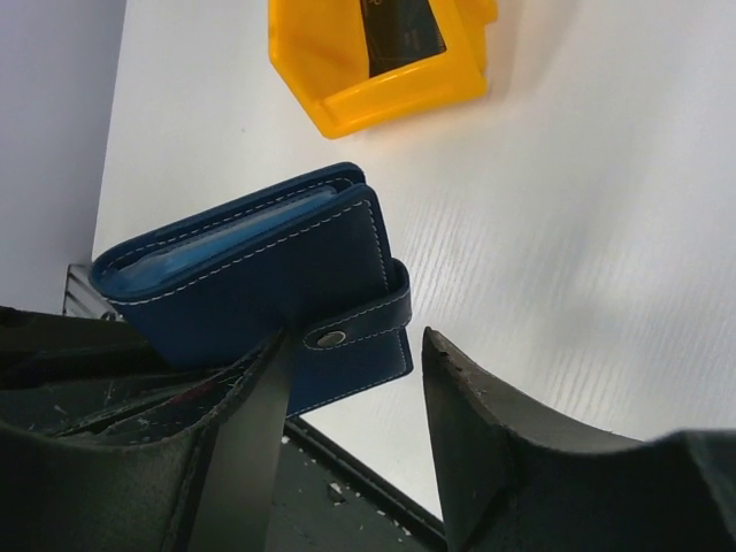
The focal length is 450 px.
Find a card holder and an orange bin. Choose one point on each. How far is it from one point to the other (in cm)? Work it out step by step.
Card holder: pixel (292, 255), depth ≈ 11.7 cm
Orange bin: pixel (363, 63), depth ≈ 32.7 cm
Offset across the image ≈ 15.2 cm
Depth offset = 32.7 - 11.7 = 21.0 cm
Total distance = sqrt(offset across the image^2 + depth offset^2) = sqrt(15.2^2 + 21.0^2) = 25.9 cm
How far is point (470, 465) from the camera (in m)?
0.084
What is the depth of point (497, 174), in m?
0.271
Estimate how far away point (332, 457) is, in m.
0.355
